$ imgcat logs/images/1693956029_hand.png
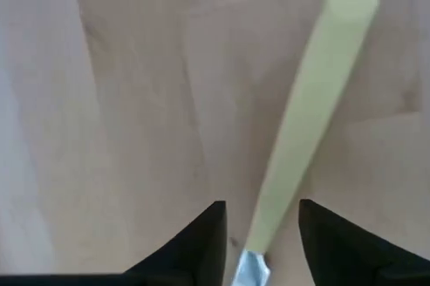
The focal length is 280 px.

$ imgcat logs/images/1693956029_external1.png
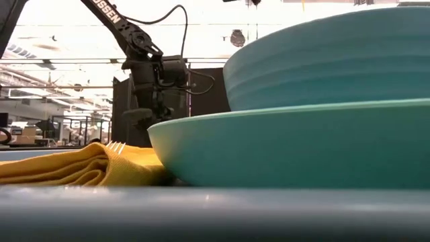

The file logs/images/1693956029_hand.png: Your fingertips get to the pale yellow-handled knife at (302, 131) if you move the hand 15 mm to the right, 29 mm up and 7 mm forward.
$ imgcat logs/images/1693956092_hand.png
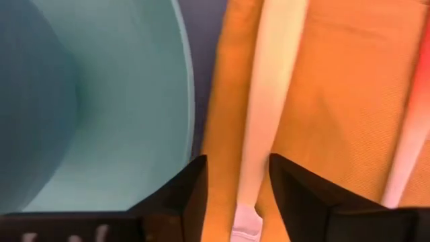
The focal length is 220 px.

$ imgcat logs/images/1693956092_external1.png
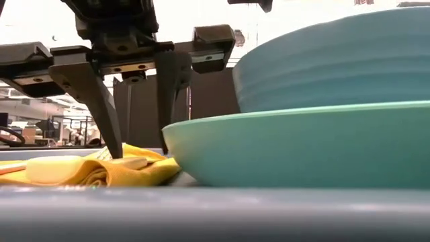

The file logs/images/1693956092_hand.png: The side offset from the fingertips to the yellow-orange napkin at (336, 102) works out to 46 mm to the right.
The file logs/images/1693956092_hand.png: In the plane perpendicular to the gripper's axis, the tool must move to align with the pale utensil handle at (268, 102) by 15 mm to the right and 30 mm up.
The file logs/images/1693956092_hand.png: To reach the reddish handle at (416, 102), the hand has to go right.
